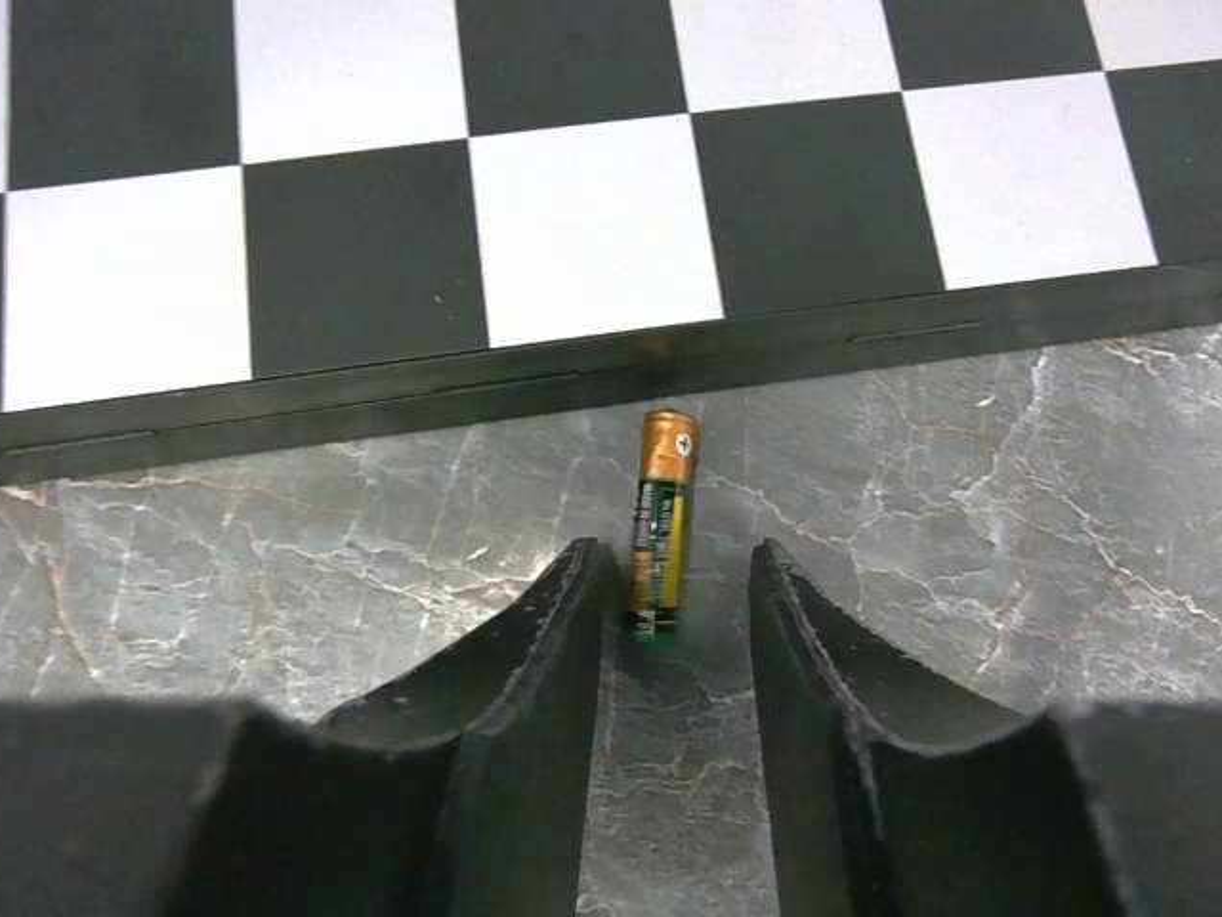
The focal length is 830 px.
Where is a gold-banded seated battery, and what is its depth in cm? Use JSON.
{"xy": [669, 447], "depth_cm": 15.3}
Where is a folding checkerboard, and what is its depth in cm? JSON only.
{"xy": [275, 220], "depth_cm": 12.6}
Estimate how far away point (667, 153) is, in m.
0.131
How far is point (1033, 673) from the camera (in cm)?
15.4
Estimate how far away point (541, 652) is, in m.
0.092
